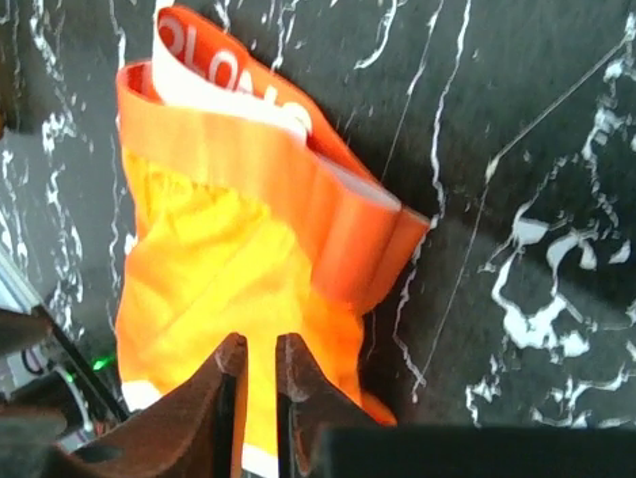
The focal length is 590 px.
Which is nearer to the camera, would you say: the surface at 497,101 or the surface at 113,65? That's the surface at 497,101.
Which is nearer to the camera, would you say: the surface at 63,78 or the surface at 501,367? That's the surface at 501,367.
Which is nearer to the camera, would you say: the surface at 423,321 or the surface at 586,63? That's the surface at 586,63.
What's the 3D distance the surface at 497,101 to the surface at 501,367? Around 8.1 cm, point to point.
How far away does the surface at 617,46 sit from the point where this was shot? Estimated at 13.4 cm.
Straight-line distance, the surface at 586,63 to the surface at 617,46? I get 0.7 cm.
